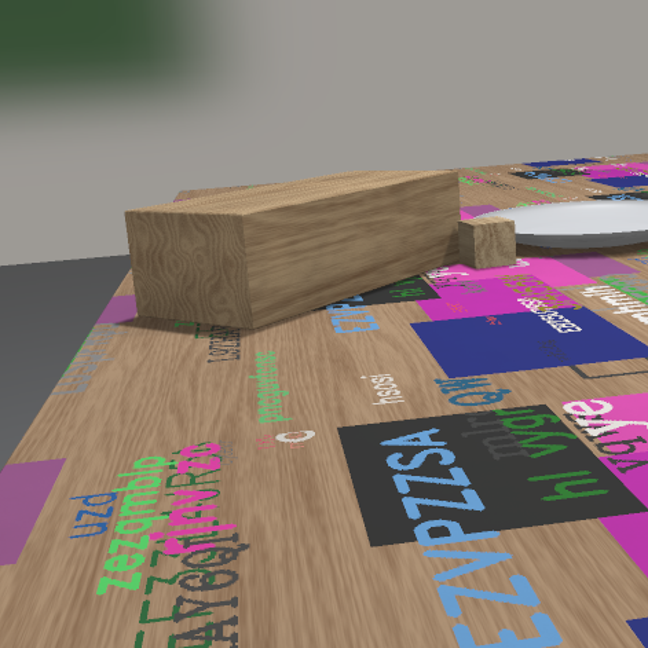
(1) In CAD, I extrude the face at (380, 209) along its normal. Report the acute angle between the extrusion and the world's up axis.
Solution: About 90 degrees
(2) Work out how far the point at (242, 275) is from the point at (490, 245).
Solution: About 8.7 inches
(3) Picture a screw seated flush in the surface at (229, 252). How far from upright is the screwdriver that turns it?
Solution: About 90 degrees
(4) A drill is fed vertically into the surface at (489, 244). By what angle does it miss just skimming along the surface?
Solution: About 0 degrees
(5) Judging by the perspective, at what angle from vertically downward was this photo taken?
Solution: About 77 degrees
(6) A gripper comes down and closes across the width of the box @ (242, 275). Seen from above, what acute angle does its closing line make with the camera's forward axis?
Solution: About 50 degrees
